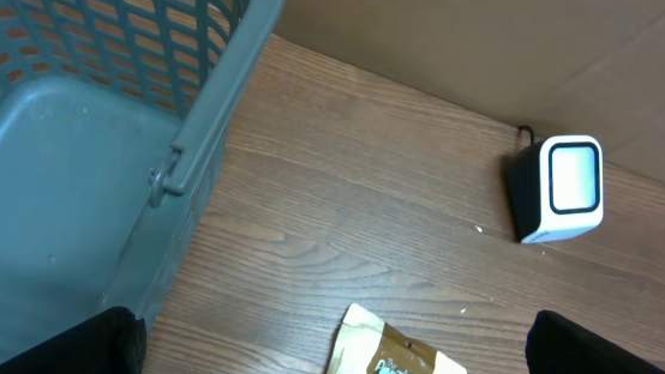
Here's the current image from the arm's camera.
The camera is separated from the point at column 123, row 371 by 9.1 cm.
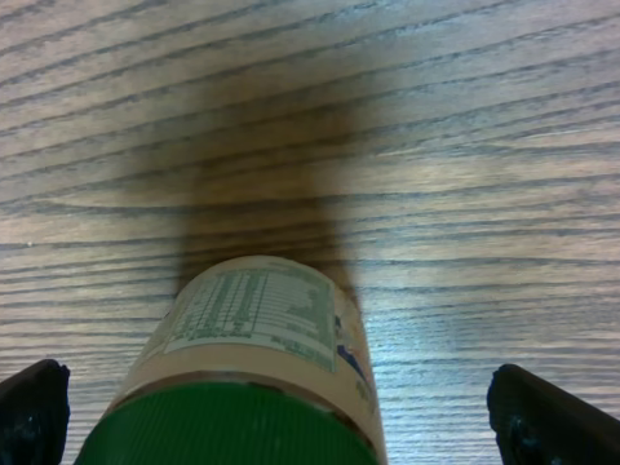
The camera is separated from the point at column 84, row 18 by 11.2 cm.
